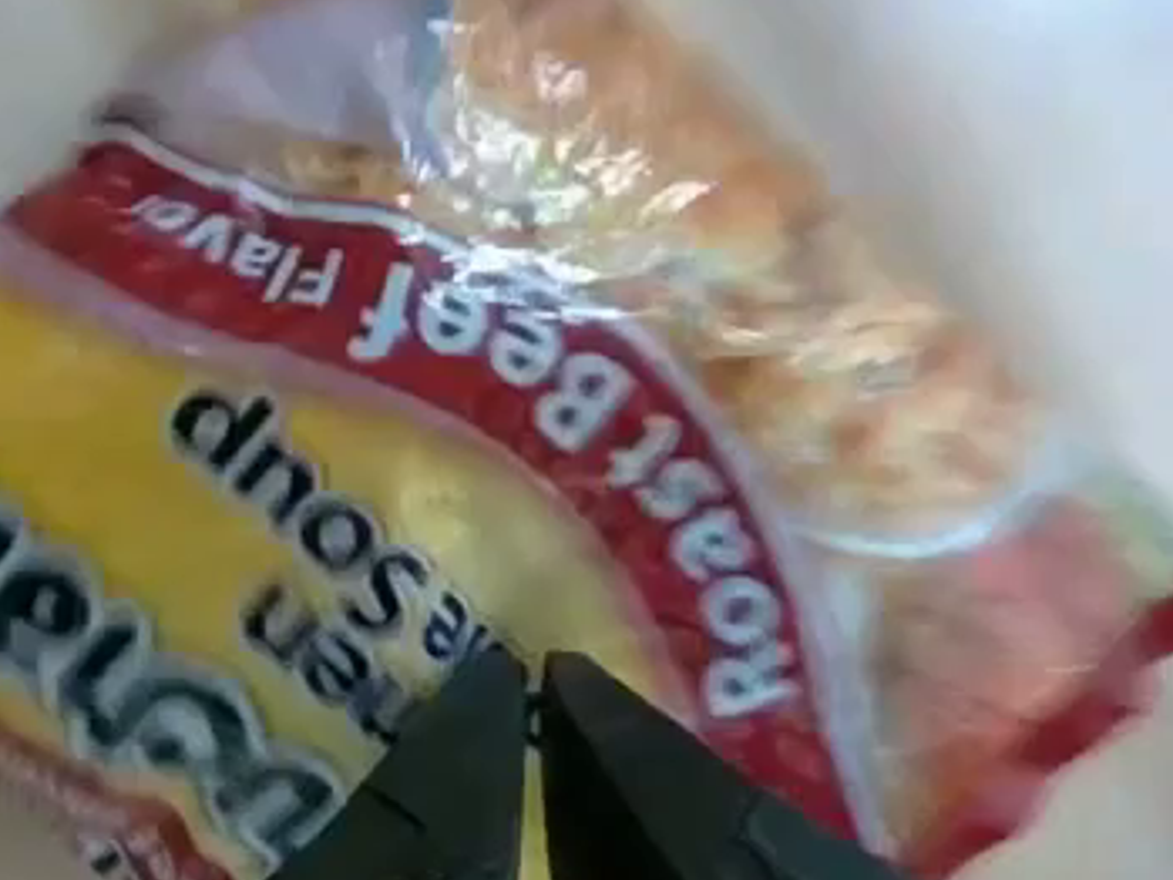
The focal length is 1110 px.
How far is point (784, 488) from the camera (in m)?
0.13
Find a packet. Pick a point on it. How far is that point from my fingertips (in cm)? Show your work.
Where the fingertips would meet: pixel (553, 715), depth ~ 10.9 cm
Packet: pixel (435, 364), depth ~ 11.7 cm
Ahead = object depth - fingertip depth = 11.7 - 10.9 = 0.8 cm
Right of the fingertips ~ -1.2 cm
Down from the fingertips ~ -3.6 cm
Straight-line distance = sqrt(ahead**2 + right**2 + down**2) = sqrt(0.8**2 + (-1.2)**2 + (-3.6)**2) = 3.9 cm
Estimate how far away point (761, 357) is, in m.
0.13
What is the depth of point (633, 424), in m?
0.12
